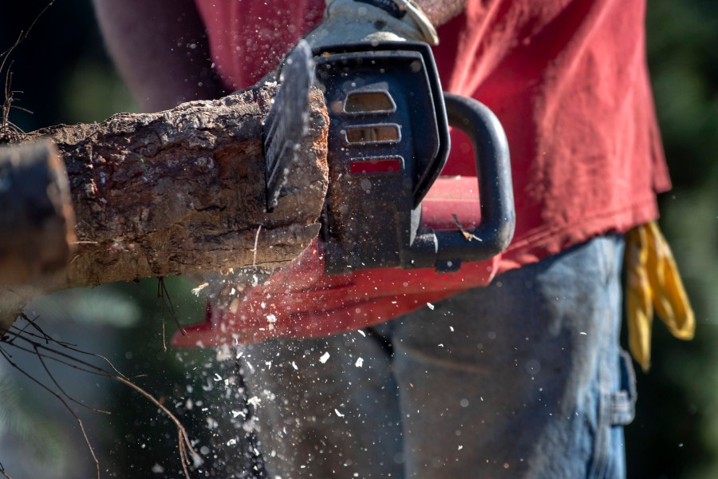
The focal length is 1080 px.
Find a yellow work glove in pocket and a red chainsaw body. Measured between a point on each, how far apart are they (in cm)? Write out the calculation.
Yellow work glove in pocket: at (653, 291), depth ≈ 138.0 cm
Red chainsaw body: at (347, 291), depth ≈ 111.3 cm
Offset across the image ≈ 38.9 cm
Depth offset = 138.0 − 111.3 = 26.7 cm
Total distance = √(offset across the image² + depth offset²) = √(38.9² + 26.7²) = 47.2 cm
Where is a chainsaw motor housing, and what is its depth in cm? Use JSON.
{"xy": [403, 161], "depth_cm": 84.6}
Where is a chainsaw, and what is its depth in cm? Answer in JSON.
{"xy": [374, 199], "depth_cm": 85.1}
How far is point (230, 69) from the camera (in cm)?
120.6
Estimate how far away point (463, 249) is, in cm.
89.5
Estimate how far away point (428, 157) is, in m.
0.844
